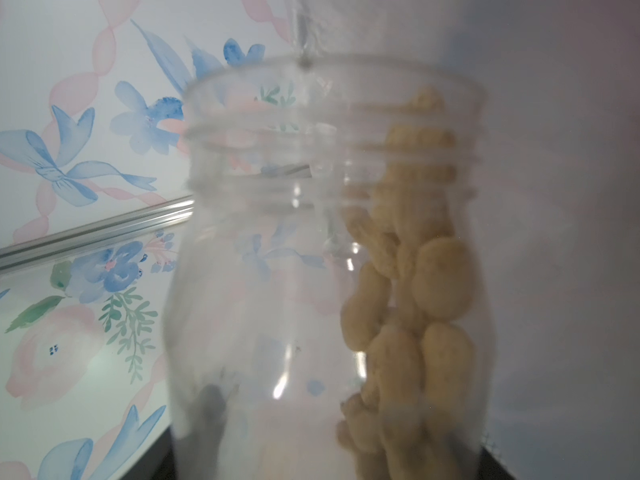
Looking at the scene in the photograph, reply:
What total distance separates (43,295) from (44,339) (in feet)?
0.306

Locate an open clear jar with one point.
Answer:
(271, 291)

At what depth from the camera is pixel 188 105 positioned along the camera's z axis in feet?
1.395

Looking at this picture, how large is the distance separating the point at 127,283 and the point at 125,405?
0.661 ft

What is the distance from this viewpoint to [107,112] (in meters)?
0.399

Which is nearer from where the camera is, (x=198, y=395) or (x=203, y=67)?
(x=198, y=395)

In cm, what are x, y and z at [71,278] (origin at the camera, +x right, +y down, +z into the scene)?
(-46.8, 6.8, 50.0)

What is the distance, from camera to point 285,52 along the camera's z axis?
0.410 metres

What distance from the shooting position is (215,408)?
8.3 centimetres

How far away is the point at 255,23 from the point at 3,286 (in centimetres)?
64.1

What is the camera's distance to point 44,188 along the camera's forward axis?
0.448 meters

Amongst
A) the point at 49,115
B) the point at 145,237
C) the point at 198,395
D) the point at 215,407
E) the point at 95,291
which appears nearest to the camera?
the point at 215,407

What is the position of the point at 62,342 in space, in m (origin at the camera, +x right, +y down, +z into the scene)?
(-0.416, 0.155, 0.426)

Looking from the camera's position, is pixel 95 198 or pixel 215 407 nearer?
pixel 215 407

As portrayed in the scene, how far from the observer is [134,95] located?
15.51 inches

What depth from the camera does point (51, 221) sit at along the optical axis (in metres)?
0.494

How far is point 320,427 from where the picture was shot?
0.358 ft

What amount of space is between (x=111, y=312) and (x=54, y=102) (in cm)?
30.6
